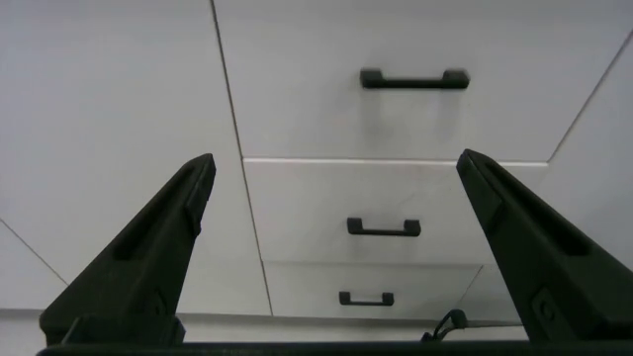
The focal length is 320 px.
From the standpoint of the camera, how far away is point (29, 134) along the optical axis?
1.230 feet

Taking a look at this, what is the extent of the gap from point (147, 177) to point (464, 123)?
39.0 centimetres

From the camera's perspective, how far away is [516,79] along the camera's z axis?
1.071 ft

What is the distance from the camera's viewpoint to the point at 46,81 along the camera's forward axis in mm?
332

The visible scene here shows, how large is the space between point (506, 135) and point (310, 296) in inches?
16.66

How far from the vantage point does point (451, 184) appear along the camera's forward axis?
0.417 m

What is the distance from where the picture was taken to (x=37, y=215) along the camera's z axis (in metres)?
0.464

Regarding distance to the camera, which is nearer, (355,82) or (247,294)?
(355,82)

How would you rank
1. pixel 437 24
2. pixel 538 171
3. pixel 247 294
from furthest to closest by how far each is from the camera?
pixel 247 294
pixel 538 171
pixel 437 24

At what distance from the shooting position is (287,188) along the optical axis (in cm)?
42.4

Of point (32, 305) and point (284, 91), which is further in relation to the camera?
point (32, 305)

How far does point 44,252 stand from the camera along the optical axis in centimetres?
52.1

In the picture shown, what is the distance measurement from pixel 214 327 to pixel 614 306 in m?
0.786

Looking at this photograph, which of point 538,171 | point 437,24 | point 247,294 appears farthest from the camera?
point 247,294

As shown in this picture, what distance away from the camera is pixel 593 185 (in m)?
0.424

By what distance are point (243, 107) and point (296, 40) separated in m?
0.092

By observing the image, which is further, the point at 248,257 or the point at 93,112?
the point at 248,257

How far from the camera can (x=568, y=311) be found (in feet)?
0.241

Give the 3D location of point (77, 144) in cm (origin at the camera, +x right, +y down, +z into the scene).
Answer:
(-28.5, -4.5, 38.3)

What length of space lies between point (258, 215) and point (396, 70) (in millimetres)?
263

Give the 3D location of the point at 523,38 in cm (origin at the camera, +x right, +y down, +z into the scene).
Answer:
(19.4, -13.5, 30.0)

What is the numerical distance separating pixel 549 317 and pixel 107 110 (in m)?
0.412

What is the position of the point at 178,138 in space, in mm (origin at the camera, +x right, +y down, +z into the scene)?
(-160, -51, 375)
